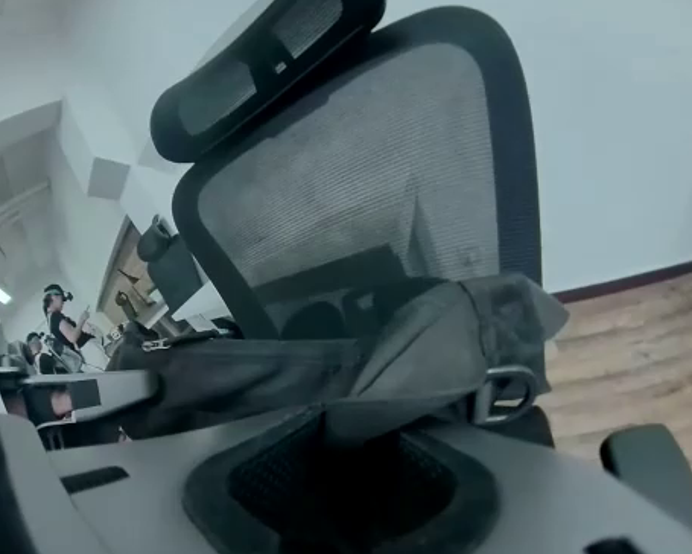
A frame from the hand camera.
1. What's the camera's distance to point x=311, y=163 in centimetres? Roughly is fine.
Roughly 28 cm from the viewpoint.
2. Need to know the nearer one: point x=143, y=378 or point x=143, y=159.
It's point x=143, y=378.
3. what depth is point x=285, y=218 at
(in centimetres) Roughly is fine.
About 32 cm from the camera.
4. Assess if point x=254, y=239 is at a larger distance from the camera than point x=169, y=213. Answer yes or no.
no
5. At what distance from the camera does point x=175, y=117 appear in centimetres? Roughly is fine.
The depth is 26 cm.
